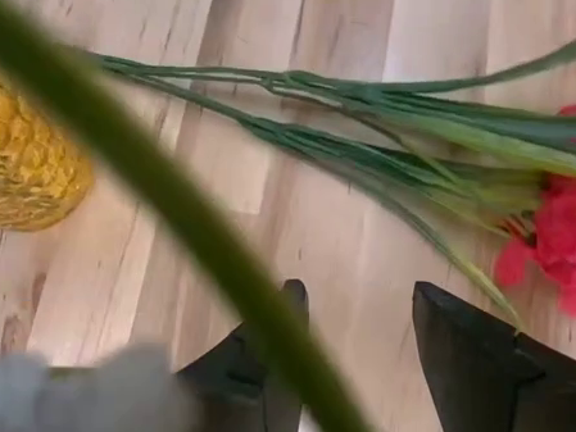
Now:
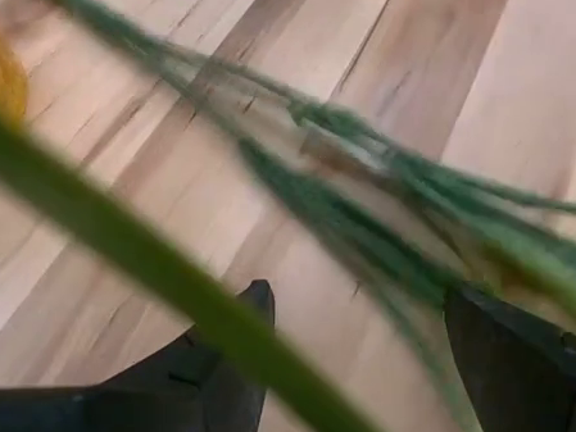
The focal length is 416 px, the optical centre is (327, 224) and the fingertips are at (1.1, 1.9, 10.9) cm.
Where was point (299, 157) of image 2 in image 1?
[282, 112]
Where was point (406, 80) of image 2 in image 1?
[341, 22]
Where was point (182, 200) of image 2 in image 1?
[215, 170]
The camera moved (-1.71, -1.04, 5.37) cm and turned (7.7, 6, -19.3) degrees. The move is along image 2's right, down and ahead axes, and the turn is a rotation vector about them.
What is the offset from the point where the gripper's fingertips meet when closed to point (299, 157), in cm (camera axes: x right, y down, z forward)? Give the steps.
Match in image 1: (282, 112)
Lens distortion: small
Without the rotation = (282, 112) rotated by (-7.7, -6, 19.3) degrees = (270, 153)
Shift in x = 270 - 299 = -29 px
Pixels from centre = 270 - 327 = -57 px
Depth = (focal length * move right - pixels from centre * move ahead) / shift = (416 * (-1.71) - (-57) * 5.37) / (-29) = (-711.36 - (-306.09)) / (-29) = -405.27 / (-29) = 14.0 cm
Right of the camera = (x - centre x) * depth / focal length = (299 - 327) * 14.0 / 416 = -0.9 cm
Down from the camera = (y - centre y) * depth / focal length = (157 - 224) * 14.0 / 416 = -2.3 cm
Offset = (right, down, depth) - fingertips = (-0.9, -2.3, 14.0) - (1.1, 1.9, 10.9) = (-2.0, -4.2, 3.1) cm
Between the fingers? no
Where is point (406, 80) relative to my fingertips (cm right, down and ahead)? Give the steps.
Match in image 1: (341, 22)
Lens distortion: small
Without the rotation = (341, 22) rotated by (-7.7, -6, 19.3) degrees = (352, 95)
Shift in x = 352 - 406 = -54 px
Pixels from centre = 352 - 327 = 25 px
Depth = (focal length * move right - pixels from centre * move ahead) / shift = (416 * (-1.71) - 25 * 5.37) / (-54) = (-711.36 - 134.25) / (-54) = -845.61 / (-54) = 15.7 cm
Right of the camera = (x - centre x) * depth / focal length = (406 - 327) * 15.7 / 416 = 3.0 cm
Down from the camera = (y - centre y) * depth / focal length = (80 - 224) * 15.7 / 416 = -5.4 cm
Offset = (right, down, depth) - fingertips = (3.0, -5.4, 15.7) - (1.1, 1.9, 10.9) = (1.9, -7.3, 4.8) cm
Between the fingers? no
